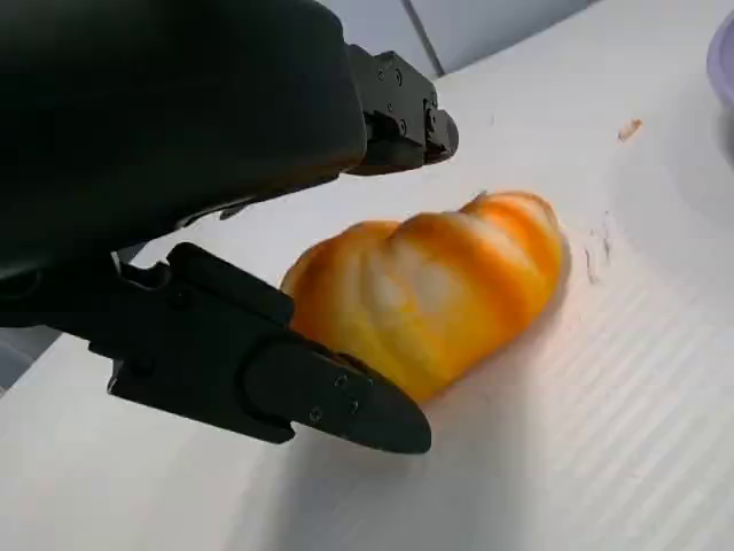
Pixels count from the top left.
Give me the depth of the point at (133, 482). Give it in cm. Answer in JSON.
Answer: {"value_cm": 21.6}
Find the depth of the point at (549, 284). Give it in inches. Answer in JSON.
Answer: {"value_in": 5.8}
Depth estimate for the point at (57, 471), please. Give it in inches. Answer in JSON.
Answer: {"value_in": 10.6}
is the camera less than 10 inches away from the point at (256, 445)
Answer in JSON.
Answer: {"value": true}
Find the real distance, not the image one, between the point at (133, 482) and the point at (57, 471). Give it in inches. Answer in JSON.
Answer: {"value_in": 3.6}
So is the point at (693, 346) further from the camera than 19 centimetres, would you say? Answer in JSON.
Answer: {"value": false}
